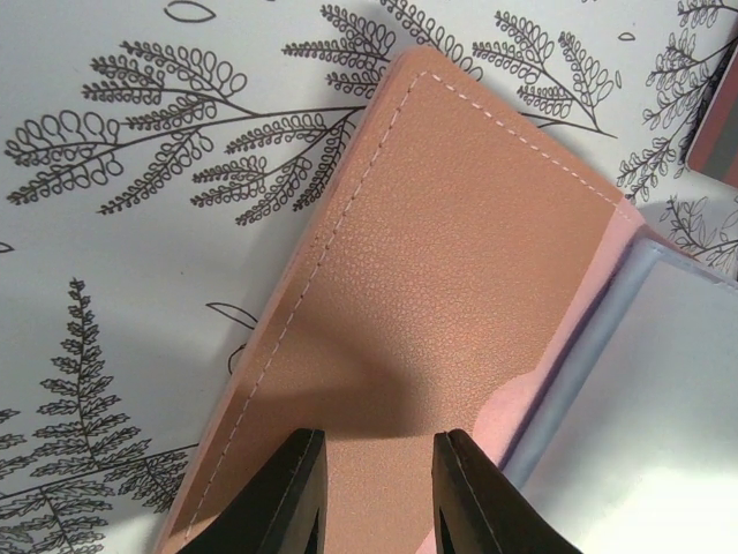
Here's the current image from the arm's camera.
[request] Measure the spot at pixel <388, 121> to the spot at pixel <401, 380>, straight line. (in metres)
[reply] I'd say 0.050 m.
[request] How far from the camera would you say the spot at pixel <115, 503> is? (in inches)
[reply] That's 3.4 in.
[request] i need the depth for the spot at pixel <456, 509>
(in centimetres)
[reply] About 7.5 cm from the camera.
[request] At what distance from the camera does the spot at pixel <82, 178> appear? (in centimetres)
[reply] Roughly 6.6 cm.
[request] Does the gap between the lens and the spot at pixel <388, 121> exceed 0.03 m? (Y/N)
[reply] Y.
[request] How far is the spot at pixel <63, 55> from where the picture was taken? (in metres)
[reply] I'd estimate 0.061 m.
